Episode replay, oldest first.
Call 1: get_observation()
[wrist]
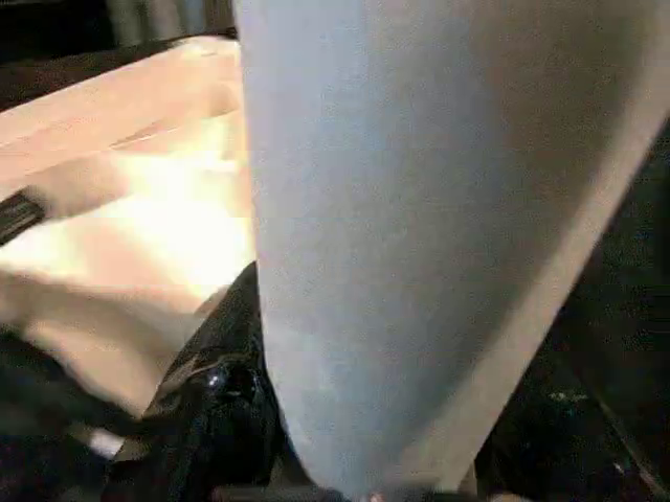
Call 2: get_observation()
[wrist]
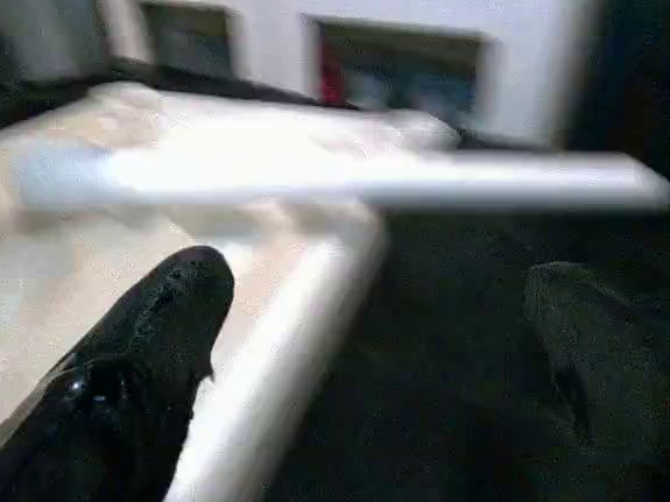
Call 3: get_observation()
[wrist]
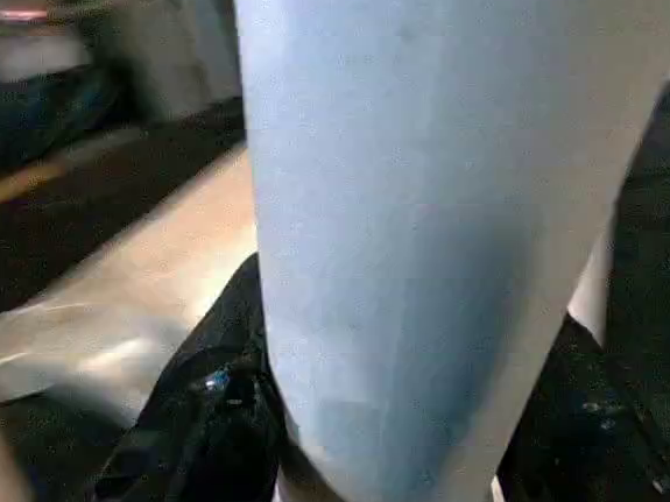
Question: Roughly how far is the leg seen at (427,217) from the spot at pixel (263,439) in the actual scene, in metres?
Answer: 0.047 metres

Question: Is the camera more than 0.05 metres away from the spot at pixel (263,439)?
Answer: Yes

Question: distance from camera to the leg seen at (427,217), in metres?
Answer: 0.046 metres

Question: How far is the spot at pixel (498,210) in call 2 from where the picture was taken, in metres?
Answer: 0.318 metres

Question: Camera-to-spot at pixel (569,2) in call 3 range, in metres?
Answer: 0.036 metres

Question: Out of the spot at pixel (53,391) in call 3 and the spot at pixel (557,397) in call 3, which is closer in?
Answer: The spot at pixel (557,397) in call 3

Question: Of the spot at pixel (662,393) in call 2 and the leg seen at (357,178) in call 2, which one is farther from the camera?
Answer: The leg seen at (357,178) in call 2

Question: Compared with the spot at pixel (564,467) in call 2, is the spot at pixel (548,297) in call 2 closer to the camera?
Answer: Yes

